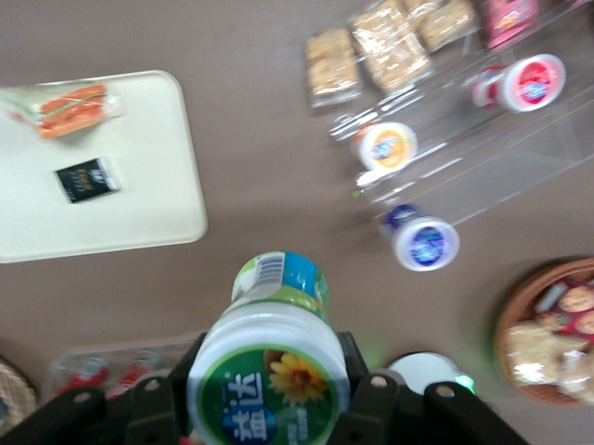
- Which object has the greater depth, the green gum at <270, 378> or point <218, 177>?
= point <218, 177>
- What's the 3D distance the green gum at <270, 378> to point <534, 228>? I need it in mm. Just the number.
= 635
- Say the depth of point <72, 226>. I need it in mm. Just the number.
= 585
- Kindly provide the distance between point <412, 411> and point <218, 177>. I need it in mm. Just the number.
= 511
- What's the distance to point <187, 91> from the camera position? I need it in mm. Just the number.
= 530
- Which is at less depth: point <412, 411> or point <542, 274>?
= point <412, 411>
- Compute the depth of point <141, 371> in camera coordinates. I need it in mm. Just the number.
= 636
